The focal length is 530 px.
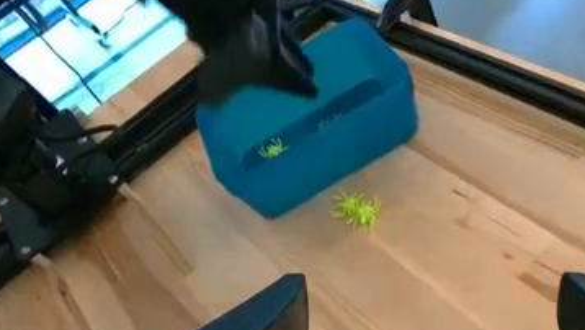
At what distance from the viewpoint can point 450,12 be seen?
2032 mm

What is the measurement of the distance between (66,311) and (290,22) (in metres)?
0.399

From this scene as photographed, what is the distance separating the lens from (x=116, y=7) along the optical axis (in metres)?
3.075

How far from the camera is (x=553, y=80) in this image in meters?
0.434

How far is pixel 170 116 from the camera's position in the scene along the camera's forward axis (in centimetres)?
65.3

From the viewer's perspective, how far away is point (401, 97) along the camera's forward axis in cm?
44.1

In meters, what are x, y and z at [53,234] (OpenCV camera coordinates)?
(-0.236, 0.072, 0.581)

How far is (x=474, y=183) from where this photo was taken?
41.4 centimetres

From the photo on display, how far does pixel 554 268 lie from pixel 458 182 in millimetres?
112

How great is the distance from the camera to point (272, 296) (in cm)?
9.3

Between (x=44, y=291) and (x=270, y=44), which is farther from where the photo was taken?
(x=44, y=291)

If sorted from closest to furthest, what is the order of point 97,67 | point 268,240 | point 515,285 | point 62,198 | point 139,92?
point 515,285 < point 268,240 < point 62,198 < point 139,92 < point 97,67

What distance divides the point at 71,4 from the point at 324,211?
306.0cm

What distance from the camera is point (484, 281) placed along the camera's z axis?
0.356m

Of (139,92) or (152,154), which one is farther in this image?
(139,92)

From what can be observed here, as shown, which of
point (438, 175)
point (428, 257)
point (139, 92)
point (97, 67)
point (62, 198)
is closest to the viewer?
point (428, 257)

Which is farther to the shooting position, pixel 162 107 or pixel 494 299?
pixel 162 107

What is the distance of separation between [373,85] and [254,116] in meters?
0.124

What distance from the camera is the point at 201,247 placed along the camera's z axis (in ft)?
1.655

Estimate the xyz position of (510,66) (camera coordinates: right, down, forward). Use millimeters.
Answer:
(200, -92, 467)

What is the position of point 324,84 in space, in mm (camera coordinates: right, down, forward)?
(35, -82, 551)

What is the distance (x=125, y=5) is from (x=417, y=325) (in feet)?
9.792

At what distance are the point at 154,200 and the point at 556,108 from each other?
405mm
